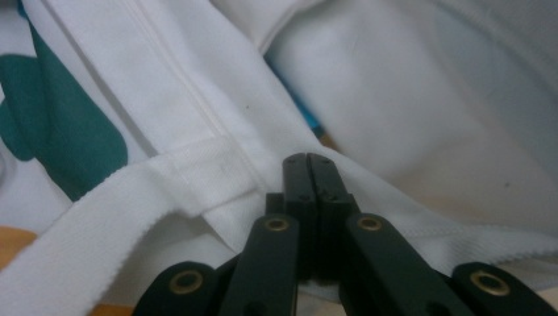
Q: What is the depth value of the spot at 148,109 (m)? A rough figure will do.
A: Roughly 0.15 metres
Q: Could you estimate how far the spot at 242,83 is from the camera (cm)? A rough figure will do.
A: Roughly 15 centimetres
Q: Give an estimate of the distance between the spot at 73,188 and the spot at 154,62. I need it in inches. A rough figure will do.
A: Roughly 4 inches
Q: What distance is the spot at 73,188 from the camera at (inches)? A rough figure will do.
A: Roughly 8 inches
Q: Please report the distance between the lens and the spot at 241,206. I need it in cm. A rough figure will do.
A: Roughly 13 centimetres
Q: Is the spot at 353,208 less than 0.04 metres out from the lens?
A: No
